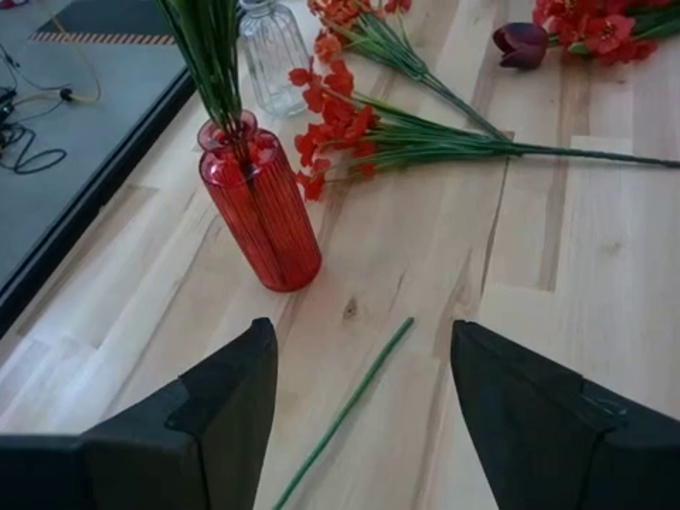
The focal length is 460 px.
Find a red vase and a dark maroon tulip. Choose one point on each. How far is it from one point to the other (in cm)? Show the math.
Red vase: pixel (255, 193), depth ≈ 27.4 cm
Dark maroon tulip: pixel (520, 37), depth ≈ 41.8 cm
Offset in the image plane ≈ 27.6 cm
Depth offset = 41.8 - 27.4 = 14.4 cm
Distance = √(offset in the image plane² + depth offset²) = √(27.6² + 14.4²) = 31.1 cm
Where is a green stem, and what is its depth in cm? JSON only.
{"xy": [410, 320], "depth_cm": 30.6}
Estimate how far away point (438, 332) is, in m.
0.30
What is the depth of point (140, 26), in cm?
269.0
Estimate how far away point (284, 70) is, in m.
0.44
